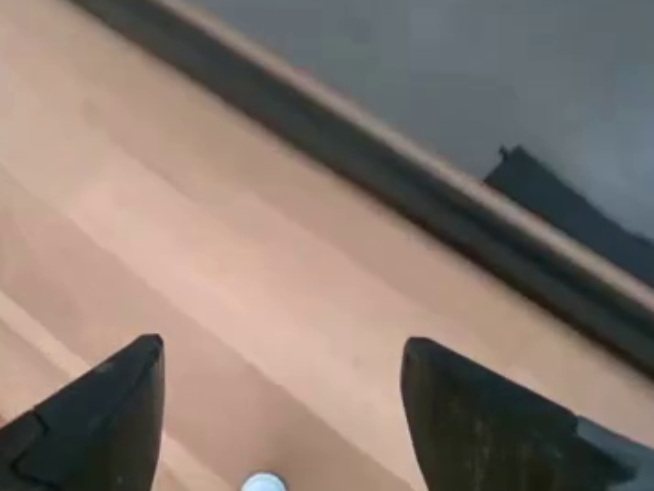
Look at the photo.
<question>Camera distance of the point at x=275, y=374?</question>
<answer>25.7 cm</answer>
<question>Estimate the distance from the camera to the point at x=264, y=136.</question>
<answer>29.3 cm</answer>
<question>Work out how far the point at x=158, y=407 is from the camera's viewpoint.</question>
<answer>9.2 cm</answer>
<question>Can you estimate how far the point at x=264, y=136 is from the point at x=231, y=204?</question>
<answer>3.9 cm</answer>
